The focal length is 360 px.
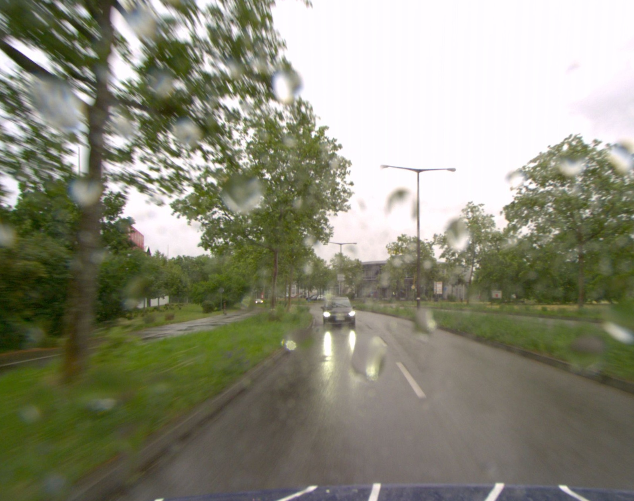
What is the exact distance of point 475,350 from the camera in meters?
9.67

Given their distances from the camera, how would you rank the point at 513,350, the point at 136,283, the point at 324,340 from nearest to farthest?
the point at 513,350 → the point at 324,340 → the point at 136,283

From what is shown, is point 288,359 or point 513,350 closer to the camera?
point 513,350

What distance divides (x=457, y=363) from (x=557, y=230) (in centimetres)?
1957

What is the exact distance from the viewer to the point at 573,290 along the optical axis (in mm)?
45250

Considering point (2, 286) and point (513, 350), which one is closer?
point (513, 350)

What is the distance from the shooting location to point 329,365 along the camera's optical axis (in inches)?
352

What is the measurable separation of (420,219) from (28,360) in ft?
66.8

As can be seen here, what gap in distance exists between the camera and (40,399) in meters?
5.22

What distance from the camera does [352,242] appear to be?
58.7 meters

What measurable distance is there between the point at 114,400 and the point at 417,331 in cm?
1371

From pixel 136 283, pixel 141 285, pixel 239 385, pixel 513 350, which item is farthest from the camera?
pixel 141 285

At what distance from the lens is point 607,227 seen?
17554 mm

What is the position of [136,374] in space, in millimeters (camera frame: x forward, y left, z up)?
(6942, 3159, -2265)

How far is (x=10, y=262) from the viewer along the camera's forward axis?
476 inches

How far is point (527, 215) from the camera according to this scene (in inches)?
824

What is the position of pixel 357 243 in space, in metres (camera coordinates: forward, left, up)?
(58.93, -7.01, 1.01)

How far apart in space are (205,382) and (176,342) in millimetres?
5426

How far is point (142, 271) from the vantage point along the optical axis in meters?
19.8

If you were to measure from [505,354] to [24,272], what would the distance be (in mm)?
13962

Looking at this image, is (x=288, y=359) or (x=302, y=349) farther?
(x=302, y=349)

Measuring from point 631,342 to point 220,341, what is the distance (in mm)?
10941

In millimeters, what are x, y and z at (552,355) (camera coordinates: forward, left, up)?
(6832, -5058, -2194)
